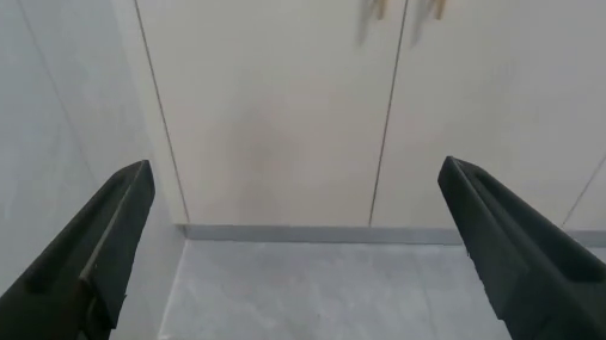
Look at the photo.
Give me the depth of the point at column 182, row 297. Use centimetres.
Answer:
81.8 centimetres.
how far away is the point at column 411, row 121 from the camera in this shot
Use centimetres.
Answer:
70.9 centimetres.
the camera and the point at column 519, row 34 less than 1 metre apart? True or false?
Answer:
True.
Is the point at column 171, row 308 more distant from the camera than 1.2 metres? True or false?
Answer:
False.
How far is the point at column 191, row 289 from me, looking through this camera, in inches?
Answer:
33.0 inches.
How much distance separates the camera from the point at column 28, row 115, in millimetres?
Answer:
397 millimetres.
